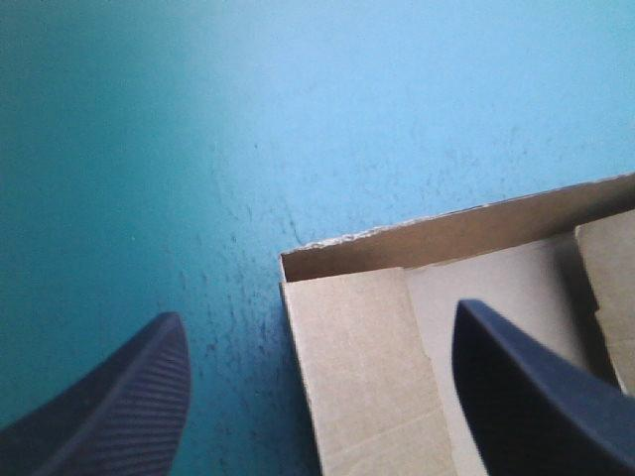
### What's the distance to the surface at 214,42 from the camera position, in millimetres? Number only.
432

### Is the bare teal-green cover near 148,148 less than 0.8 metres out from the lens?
Yes.

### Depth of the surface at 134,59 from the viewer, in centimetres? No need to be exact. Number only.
42

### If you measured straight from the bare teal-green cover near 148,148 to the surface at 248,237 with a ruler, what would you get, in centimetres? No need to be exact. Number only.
11

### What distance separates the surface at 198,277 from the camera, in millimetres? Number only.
379

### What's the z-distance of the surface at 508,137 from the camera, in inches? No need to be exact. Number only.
17

